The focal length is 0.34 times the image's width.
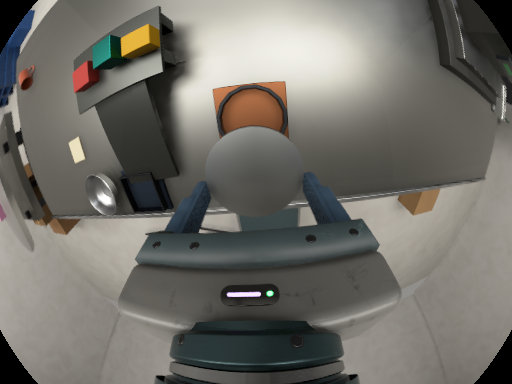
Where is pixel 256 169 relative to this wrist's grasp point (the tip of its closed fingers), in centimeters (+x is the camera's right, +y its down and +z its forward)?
(0.1, -1.4, -1.2)

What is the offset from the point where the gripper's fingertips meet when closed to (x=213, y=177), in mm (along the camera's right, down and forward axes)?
(-38, -7, -8)

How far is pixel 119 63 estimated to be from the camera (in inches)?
7.56

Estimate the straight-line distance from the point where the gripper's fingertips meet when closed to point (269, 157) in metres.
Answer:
0.03

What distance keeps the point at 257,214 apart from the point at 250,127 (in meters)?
0.09

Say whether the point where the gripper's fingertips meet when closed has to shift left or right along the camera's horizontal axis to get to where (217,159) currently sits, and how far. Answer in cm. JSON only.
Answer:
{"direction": "left", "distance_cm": 3.3}

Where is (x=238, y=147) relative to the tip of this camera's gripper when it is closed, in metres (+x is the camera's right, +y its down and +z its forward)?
(-0.014, -0.031, -0.022)

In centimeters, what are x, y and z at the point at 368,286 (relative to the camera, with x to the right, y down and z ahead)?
(3.8, 3.2, 4.4)

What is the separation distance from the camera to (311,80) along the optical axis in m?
0.31

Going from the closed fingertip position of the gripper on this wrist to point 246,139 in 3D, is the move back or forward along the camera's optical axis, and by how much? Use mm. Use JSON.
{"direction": "back", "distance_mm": 25}

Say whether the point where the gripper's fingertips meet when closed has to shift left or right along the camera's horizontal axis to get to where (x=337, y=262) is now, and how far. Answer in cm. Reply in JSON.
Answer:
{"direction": "right", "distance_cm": 3.0}

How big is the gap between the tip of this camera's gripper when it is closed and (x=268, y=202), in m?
0.02

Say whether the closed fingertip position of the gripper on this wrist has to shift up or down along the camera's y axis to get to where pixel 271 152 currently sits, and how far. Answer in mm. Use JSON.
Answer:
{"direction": "up", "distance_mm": 27}

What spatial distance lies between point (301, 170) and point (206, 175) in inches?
3.38

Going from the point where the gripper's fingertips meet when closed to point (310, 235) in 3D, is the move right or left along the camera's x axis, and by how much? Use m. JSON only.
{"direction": "right", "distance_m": 0.024}

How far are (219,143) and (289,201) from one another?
85 mm

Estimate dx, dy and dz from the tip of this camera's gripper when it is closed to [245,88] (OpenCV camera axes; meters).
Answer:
(-0.019, -0.188, 0.125)

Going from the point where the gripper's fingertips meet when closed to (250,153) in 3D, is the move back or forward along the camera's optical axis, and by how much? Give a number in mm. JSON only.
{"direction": "back", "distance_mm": 19}

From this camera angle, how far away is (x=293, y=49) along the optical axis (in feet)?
0.90

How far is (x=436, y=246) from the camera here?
200.1 cm
